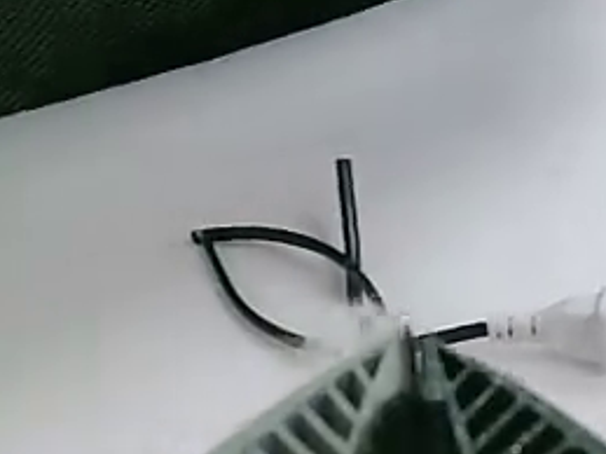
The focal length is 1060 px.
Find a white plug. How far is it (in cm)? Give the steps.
Position in the image: (586, 328)
Edges: (570, 360), (586, 296)
Span in the image = sqrt((586 - 570)**2 + (360 - 296)**2) = 66 px
True span ~ 1.9 cm
Depth = focal length * true span / span in the image = 1060 * 1.9 / 66 = 30.5 cm
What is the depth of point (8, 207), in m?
0.341
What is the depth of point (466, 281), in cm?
30.0
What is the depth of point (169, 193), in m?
0.336
